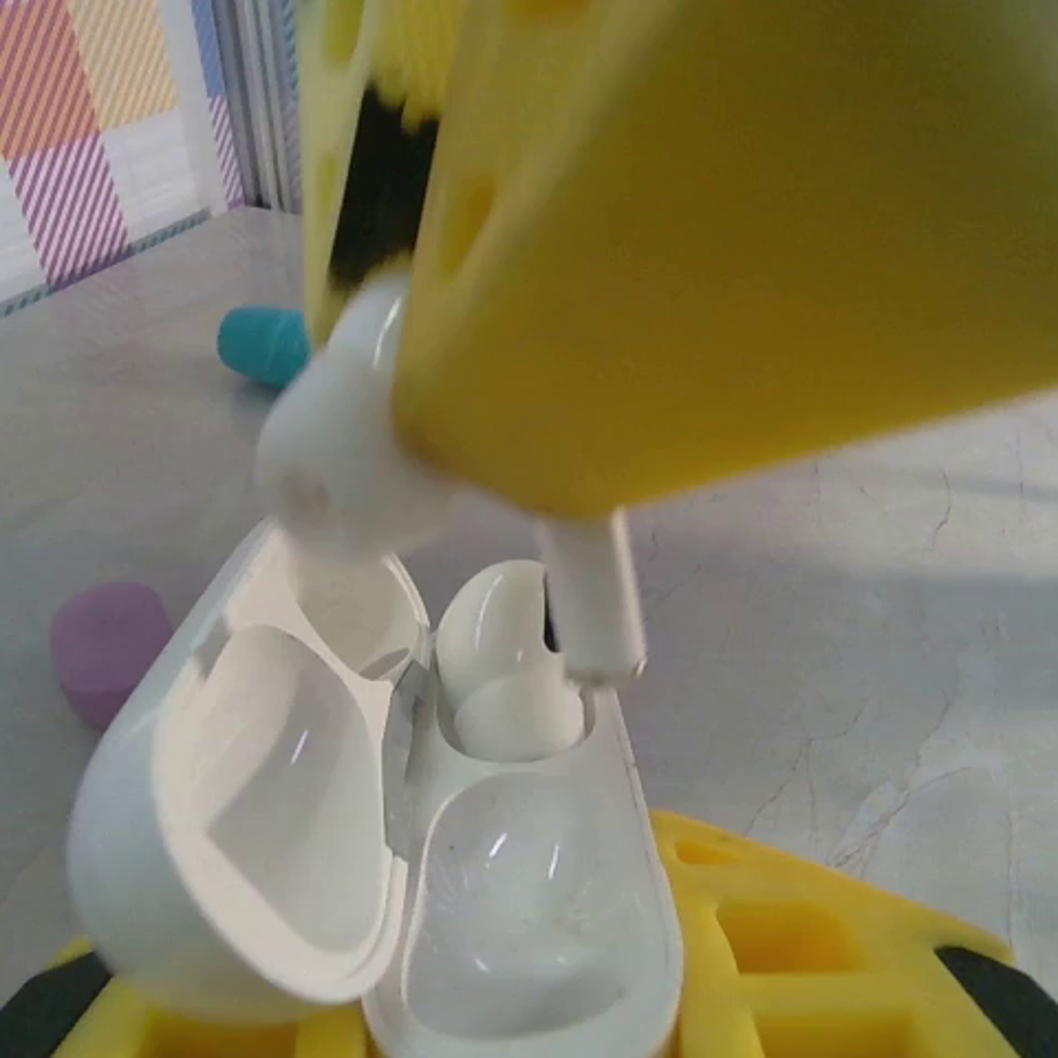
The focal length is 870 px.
> Looking at this photo, what's the depth of the lid at (241, 876) (m)? Roughly is fine.
0.05 m.
> Report the longest visible dimension of the lid at (241, 876). I need it in m. Roughly is fine.
0.04 m.
> Depth reading at the small white charging case at (292, 847) (m)? Roughly is fine.
0.06 m.
> what is distance of the white earbud at (516, 706) to the camera
I need it in m. Roughly is fine.
0.08 m.
